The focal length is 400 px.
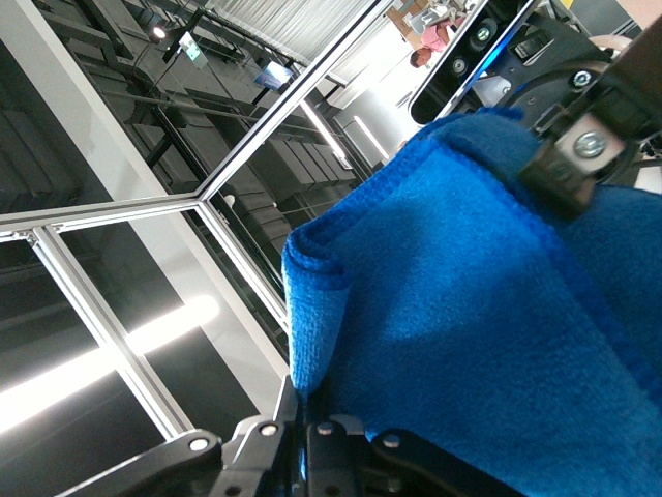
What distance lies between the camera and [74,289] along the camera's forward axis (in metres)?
0.76

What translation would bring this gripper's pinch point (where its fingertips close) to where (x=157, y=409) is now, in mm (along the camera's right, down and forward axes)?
(-322, 241, 588)

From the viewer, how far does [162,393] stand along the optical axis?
0.77 metres

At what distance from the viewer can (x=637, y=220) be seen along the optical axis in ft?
0.47

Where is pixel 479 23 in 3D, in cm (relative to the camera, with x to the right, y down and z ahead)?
(7.3, -11.3, 19.8)

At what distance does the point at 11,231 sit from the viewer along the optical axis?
0.73 metres

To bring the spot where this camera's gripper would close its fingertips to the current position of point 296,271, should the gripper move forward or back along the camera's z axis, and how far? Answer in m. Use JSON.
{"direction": "back", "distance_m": 0.027}

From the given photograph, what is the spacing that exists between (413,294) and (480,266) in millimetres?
26

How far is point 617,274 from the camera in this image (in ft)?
0.46

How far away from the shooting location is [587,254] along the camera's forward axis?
0.14 meters

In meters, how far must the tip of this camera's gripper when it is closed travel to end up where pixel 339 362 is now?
0.02

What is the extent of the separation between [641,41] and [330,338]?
13.4 centimetres

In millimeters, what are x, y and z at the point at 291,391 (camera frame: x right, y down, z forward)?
(-15, 51, 143)

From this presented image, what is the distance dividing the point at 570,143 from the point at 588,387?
8.4 centimetres

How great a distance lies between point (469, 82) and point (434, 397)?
158 millimetres

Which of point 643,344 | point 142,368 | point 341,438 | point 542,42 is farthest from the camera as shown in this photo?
point 142,368

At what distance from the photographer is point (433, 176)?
5.75 inches

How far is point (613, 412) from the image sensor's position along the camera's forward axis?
0.423 ft

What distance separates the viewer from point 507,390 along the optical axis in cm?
13.7

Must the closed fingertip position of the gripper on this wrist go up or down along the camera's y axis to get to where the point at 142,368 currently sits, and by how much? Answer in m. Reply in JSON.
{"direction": "down", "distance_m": 0.168}

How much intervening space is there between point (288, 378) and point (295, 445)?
0.107 ft

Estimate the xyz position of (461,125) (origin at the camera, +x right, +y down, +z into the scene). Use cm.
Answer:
(4.8, -4.6, 14.9)

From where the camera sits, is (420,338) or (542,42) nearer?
(420,338)

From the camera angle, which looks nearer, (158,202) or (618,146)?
(618,146)

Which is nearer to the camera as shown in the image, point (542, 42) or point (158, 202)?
point (542, 42)

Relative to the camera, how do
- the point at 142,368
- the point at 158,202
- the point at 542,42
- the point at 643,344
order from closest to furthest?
the point at 643,344, the point at 542,42, the point at 142,368, the point at 158,202
